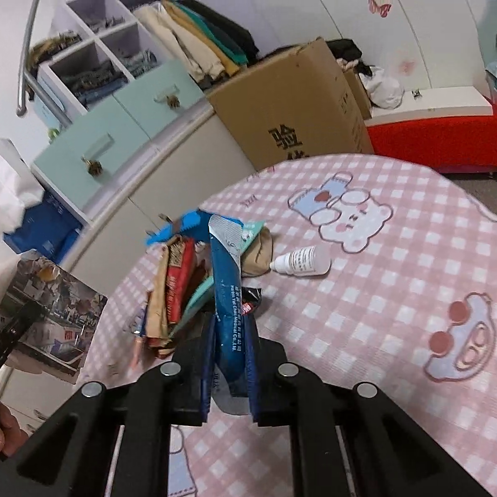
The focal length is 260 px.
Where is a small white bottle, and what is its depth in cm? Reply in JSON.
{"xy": [307, 261], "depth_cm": 21.3}
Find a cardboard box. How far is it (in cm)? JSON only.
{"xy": [291, 106], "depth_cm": 74.1}
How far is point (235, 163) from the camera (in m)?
1.021
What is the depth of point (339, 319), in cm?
17.6
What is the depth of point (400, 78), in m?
0.869
